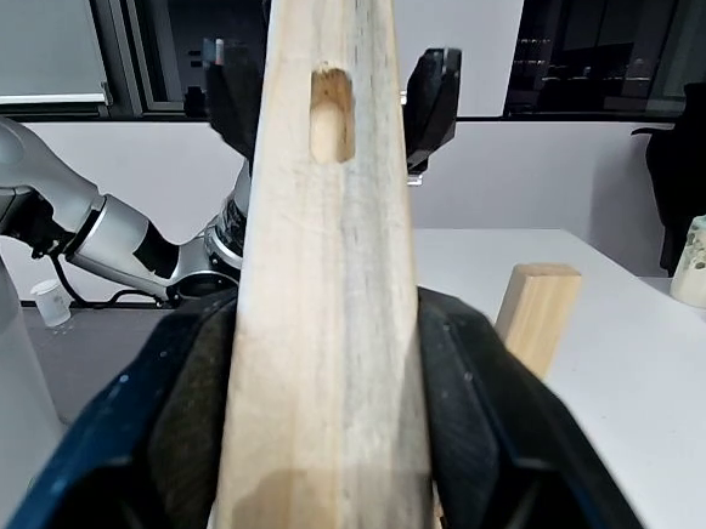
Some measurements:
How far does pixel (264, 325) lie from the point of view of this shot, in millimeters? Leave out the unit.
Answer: 78
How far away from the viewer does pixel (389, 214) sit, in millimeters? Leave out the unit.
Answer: 92
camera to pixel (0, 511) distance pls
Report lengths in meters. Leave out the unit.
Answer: 0.254
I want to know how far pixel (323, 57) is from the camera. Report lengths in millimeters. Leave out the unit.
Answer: 113
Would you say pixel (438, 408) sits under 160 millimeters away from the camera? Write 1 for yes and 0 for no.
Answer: 1
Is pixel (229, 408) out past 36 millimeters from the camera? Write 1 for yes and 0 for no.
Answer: 1
